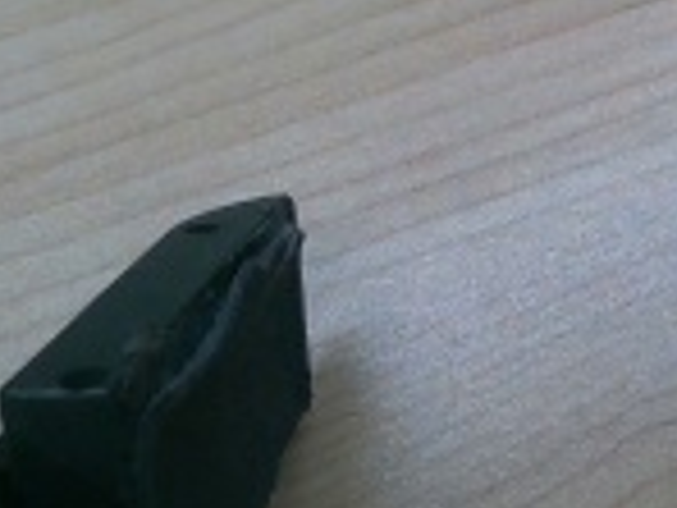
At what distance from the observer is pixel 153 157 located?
127mm

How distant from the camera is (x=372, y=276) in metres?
0.116

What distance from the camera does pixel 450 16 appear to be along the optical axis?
0.129 meters

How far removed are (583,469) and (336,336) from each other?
3.1cm

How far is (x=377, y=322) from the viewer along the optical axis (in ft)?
0.373

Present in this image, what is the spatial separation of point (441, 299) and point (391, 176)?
1.7 cm

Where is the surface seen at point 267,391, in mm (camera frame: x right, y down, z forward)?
(-5, 11, 87)

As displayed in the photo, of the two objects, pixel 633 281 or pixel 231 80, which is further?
pixel 231 80

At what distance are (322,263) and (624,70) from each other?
45 mm

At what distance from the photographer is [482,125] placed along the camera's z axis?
4.79 inches

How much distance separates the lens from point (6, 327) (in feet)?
0.395

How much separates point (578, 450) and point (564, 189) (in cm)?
3.1

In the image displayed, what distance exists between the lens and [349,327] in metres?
0.114

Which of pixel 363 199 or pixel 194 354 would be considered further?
pixel 363 199

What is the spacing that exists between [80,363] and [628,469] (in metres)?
0.058

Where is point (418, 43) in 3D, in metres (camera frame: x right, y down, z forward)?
(0.011, -0.027, 0.128)

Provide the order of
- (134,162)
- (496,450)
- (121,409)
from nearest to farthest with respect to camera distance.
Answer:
(121,409) < (496,450) < (134,162)

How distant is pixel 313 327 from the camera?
115 mm

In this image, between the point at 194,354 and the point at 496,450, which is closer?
the point at 194,354

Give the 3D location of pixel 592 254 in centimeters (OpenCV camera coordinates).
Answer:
(2.9, 0.0, 11.2)

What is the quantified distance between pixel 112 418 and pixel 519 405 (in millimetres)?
52

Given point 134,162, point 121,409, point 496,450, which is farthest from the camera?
point 134,162

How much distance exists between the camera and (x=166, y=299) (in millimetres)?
78
